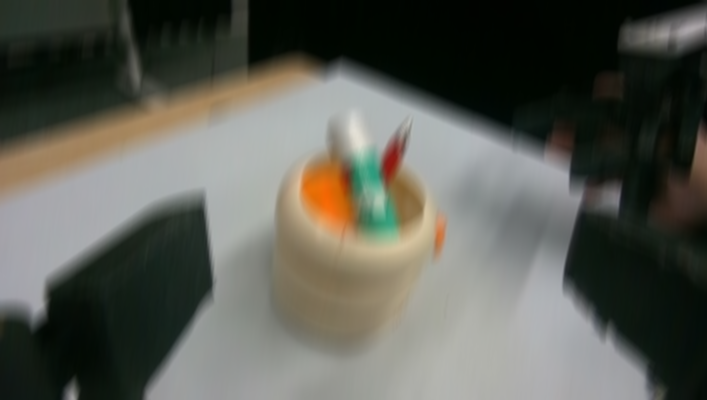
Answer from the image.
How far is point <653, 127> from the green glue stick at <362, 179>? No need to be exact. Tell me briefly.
Just about 237 millimetres.
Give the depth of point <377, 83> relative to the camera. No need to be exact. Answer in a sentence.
I'd say 623 millimetres.
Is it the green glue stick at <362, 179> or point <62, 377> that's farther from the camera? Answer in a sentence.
I'd go with the green glue stick at <362, 179>.
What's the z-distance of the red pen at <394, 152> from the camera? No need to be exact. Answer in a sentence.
The camera is 238 millimetres from the red pen at <394, 152>.
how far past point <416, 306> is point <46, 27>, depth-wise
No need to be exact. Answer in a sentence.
The gap is 1062 millimetres.
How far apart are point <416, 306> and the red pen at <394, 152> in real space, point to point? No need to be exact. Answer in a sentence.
It's about 127 millimetres.
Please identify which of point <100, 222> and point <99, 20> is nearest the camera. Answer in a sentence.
Point <100, 222> is in front.
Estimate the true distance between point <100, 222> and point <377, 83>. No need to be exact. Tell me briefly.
Around 467 millimetres, point to point.
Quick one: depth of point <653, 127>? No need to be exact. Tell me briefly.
About 277 millimetres from the camera.
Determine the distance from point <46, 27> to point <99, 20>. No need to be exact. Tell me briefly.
Somewhere around 183 millimetres.
